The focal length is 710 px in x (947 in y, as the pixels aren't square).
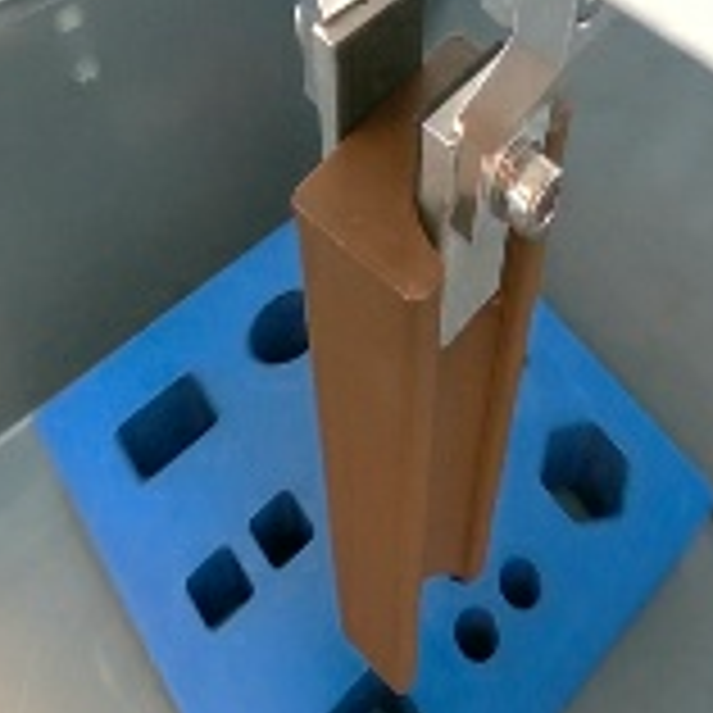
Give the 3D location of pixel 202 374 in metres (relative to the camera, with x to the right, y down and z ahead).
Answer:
(-0.075, 0.007, 0.349)

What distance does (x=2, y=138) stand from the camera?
0.338 metres

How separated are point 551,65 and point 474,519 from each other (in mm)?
122

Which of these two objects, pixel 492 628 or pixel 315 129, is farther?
pixel 315 129

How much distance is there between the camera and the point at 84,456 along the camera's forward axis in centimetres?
32.8

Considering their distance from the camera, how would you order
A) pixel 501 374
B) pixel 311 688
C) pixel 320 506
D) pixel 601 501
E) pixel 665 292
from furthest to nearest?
pixel 665 292 > pixel 601 501 > pixel 320 506 > pixel 311 688 > pixel 501 374

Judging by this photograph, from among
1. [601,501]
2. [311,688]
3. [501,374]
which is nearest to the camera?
[501,374]

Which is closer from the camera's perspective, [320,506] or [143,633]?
[143,633]

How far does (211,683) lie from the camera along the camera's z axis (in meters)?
0.281

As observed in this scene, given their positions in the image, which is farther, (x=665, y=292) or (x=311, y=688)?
(x=665, y=292)

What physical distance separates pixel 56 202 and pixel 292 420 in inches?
5.92

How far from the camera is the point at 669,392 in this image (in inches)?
14.95

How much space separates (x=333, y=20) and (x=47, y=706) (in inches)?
11.55

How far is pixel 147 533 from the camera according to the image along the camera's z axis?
311 millimetres

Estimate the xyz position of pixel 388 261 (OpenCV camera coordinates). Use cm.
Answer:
(0.5, -1.2, 12.0)

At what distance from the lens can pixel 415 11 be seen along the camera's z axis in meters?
0.135

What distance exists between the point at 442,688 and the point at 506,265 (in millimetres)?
174

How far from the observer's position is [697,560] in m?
0.358

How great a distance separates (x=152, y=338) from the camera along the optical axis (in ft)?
1.178

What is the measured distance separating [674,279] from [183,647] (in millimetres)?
285

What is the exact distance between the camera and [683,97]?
0.375 m

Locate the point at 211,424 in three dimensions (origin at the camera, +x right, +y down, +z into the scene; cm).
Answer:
(-7.5, 2.7, 36.7)

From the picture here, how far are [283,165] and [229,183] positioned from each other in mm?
39
